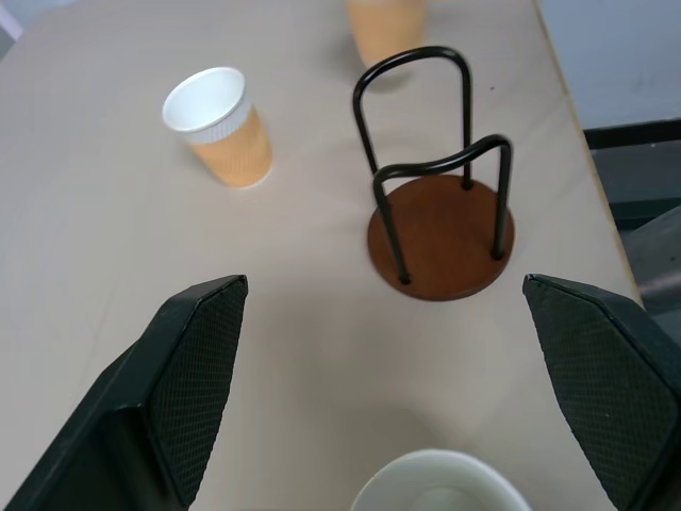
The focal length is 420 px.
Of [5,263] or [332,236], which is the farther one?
[5,263]

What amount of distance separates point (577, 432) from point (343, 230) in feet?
0.823

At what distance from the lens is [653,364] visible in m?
0.062

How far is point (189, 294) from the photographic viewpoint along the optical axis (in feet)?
0.266

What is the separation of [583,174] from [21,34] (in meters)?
0.906

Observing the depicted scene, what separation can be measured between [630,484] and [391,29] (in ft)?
1.144

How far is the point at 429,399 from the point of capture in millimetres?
243

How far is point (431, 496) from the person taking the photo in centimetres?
21.0

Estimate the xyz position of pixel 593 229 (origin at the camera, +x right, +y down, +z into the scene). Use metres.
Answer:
(0.168, -0.019, 0.277)

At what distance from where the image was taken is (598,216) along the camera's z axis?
281 millimetres

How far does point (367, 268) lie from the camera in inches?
11.71

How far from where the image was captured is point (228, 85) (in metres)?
0.344

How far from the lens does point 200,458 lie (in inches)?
2.85

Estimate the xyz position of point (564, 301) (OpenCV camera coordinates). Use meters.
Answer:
(0.046, 0.009, 0.085)

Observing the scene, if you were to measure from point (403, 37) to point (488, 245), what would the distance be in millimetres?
192

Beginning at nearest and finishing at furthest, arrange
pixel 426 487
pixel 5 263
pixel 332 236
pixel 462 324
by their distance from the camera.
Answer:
pixel 426 487 < pixel 462 324 < pixel 332 236 < pixel 5 263

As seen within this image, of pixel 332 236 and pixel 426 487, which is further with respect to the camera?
pixel 332 236

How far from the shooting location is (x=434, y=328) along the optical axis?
26.4 cm

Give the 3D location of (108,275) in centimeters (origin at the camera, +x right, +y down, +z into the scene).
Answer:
(-20.8, 1.6, 37.2)

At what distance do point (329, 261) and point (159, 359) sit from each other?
0.248m

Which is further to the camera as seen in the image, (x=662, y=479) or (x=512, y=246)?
(x=512, y=246)

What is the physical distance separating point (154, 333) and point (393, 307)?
0.724ft

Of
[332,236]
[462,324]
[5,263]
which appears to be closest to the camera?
[462,324]
